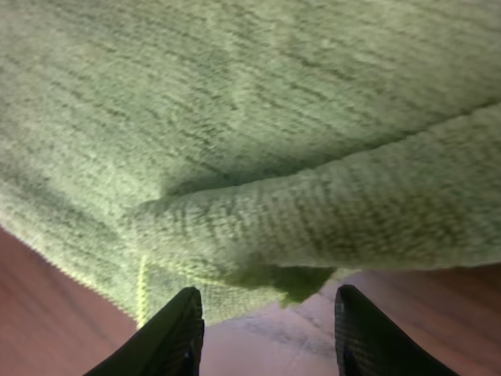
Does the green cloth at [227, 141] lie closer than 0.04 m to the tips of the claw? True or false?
false

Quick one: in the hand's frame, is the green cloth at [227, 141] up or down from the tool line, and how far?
up by 0.032 m

